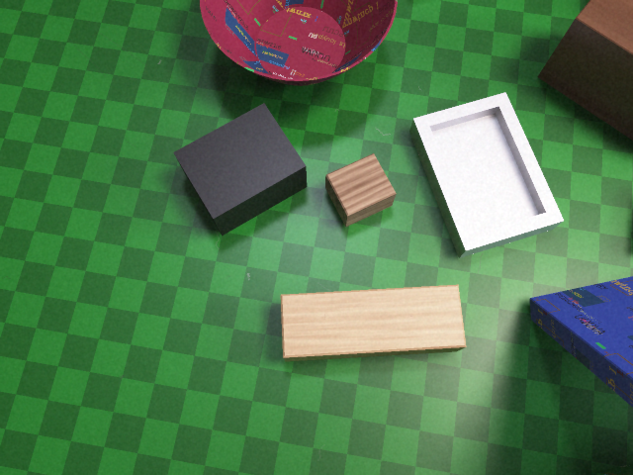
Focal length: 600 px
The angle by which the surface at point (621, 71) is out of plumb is 0 deg.
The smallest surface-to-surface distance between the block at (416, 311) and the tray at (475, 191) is 1.9 cm.
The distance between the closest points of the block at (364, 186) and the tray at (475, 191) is 2.3 cm.
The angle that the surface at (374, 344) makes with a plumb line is 89 deg.
